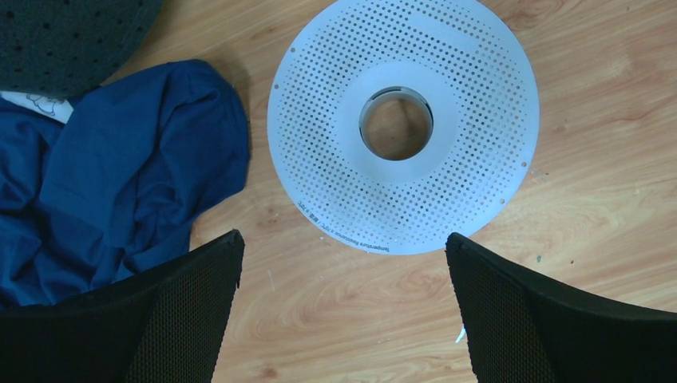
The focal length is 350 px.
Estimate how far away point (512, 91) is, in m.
0.240
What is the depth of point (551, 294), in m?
0.082
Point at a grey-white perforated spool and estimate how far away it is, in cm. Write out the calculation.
Location: (431, 47)
Edge pixels: (268, 127), (538, 127)
Apparent size = 538 - 268 = 270 px
Physical size ≈ 19.8 cm
Distance from the camera = focal length × physical size / apparent size = 350 × 19.8 / 270 = 25.7 cm
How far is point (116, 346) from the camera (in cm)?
6.8
